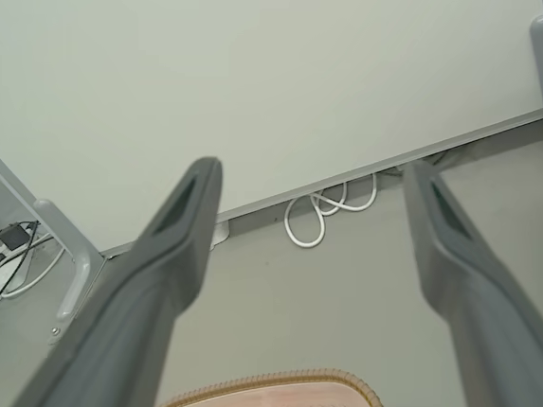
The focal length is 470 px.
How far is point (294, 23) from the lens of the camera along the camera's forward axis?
675 millimetres

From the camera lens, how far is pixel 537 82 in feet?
2.28

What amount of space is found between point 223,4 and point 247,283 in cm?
48.8

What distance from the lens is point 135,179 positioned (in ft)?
2.98

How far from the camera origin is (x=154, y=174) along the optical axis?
894mm

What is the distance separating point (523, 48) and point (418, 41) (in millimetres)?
168

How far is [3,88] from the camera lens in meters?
0.80

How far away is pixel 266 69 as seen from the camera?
730 millimetres

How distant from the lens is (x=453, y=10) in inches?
25.02

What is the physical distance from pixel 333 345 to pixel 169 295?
654 millimetres

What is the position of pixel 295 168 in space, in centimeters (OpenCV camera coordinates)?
(4.3, -6.6, 85.3)

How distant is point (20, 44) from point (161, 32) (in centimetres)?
23.3

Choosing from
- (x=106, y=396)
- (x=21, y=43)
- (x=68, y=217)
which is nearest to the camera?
(x=106, y=396)

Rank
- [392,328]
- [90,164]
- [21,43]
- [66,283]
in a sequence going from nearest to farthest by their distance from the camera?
[392,328]
[21,43]
[90,164]
[66,283]

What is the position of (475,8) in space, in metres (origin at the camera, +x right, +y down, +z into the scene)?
(0.300, -0.287, 0.630)

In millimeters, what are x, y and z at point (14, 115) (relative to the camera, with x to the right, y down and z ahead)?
(-452, -156, 838)

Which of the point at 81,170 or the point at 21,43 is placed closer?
the point at 21,43

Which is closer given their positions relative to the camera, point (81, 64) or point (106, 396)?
point (106, 396)

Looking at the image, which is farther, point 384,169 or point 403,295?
point 384,169

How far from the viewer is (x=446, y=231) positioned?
0.08 meters

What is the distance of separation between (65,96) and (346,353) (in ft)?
2.02

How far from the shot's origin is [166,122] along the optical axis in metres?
0.82

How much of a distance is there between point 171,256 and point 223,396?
49.4 cm
